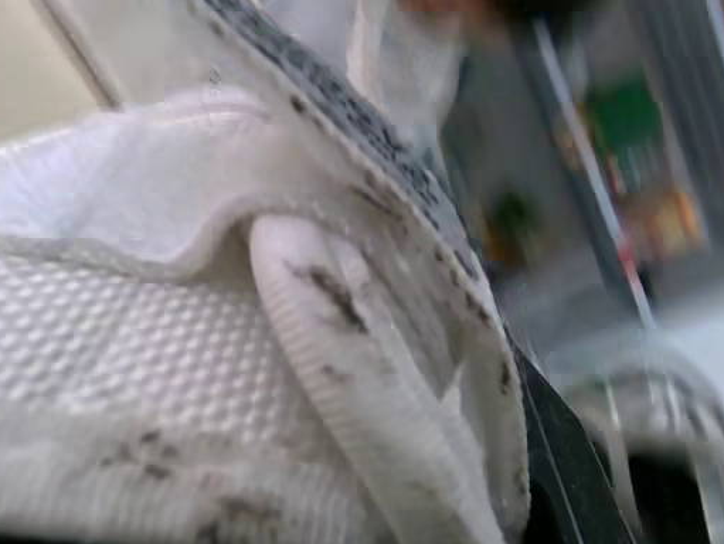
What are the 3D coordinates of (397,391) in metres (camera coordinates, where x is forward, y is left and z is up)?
(0.069, -0.004, -0.015)

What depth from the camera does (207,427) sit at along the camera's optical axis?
0.064 metres

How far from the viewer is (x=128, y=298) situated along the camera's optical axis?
0.064 meters

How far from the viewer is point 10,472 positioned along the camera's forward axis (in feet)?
0.175

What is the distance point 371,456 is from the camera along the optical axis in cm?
6.7

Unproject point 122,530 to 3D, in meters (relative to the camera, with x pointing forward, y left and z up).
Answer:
(0.056, 0.024, -0.026)

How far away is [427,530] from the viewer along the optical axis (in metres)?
0.067

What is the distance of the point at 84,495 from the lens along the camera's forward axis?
55 mm

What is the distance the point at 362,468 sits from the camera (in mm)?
67

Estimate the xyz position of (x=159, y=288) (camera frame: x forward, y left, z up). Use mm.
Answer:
(65, 24, -2)

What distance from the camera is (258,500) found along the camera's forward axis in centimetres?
6.2

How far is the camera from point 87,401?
0.061 metres
